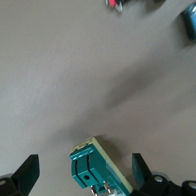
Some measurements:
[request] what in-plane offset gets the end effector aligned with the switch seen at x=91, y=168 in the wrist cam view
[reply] right by 5 mm, down by 40 mm
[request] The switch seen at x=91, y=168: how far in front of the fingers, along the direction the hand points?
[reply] 45 mm
